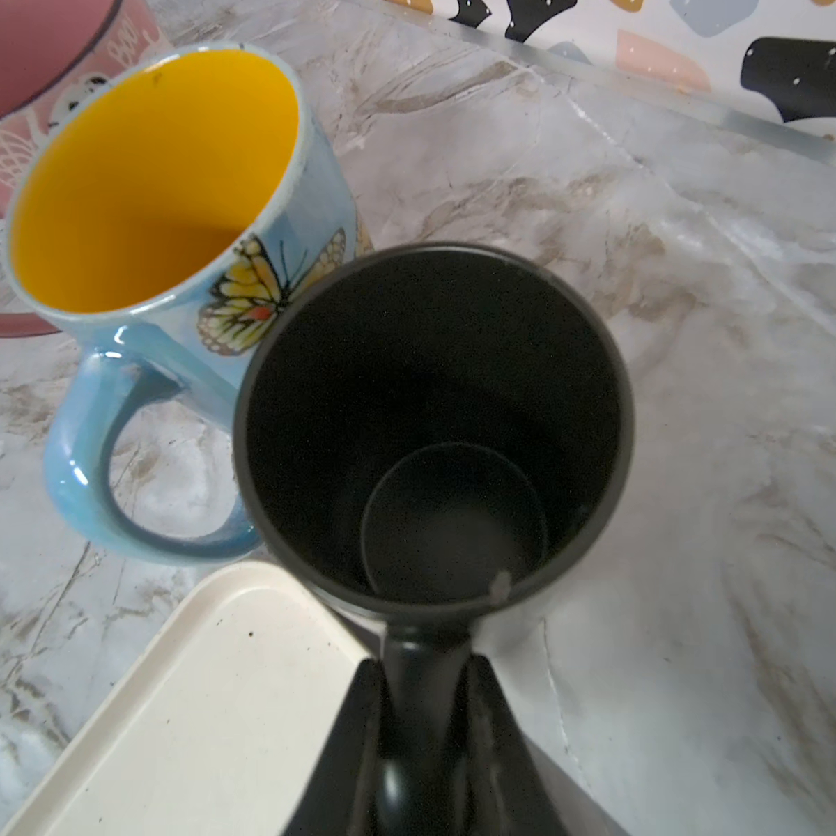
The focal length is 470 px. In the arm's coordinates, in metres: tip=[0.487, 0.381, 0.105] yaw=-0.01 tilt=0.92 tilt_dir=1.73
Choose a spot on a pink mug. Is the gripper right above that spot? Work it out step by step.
Pink mug: pixel (8, 62)
Spot straight below the gripper: (417, 682)
Gap right in the image ≈ -0.152 m
Gap up in the image ≈ 0.198 m
Image right, in the arm's axes = (cos(yaw), sin(yaw)) = (cos(-0.01), sin(-0.01)) = (1.000, -0.010)
Image up, in the arm's axes = (-sin(yaw), cos(yaw)) = (0.010, 1.000)
Move = gap right · image right + gap up · image up = -0.152 · (1.000, -0.010) + 0.198 · (0.010, 1.000) = (-0.150, 0.200) m
Target = tip + move = (0.487, 0.381) + (-0.150, 0.200) = (0.337, 0.581) m
Length of the move = √((-0.150)² + 0.200²) = 0.250 m
Lined up (within 0.02 m)? 0.250 ≥ 0.02, so no
